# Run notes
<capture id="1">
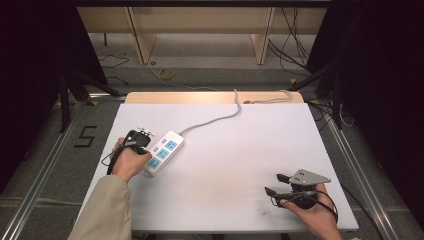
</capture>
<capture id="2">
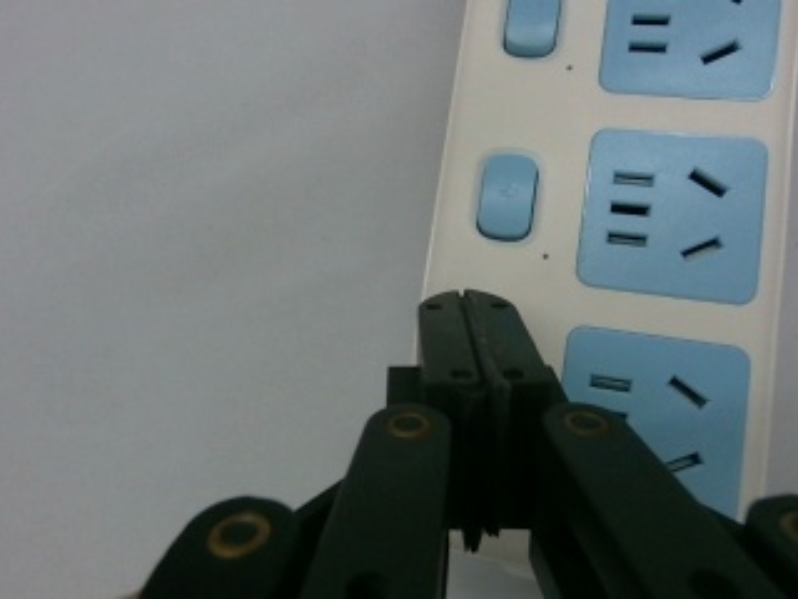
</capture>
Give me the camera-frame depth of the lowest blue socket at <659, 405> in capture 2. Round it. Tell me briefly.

Depth: 4 inches.

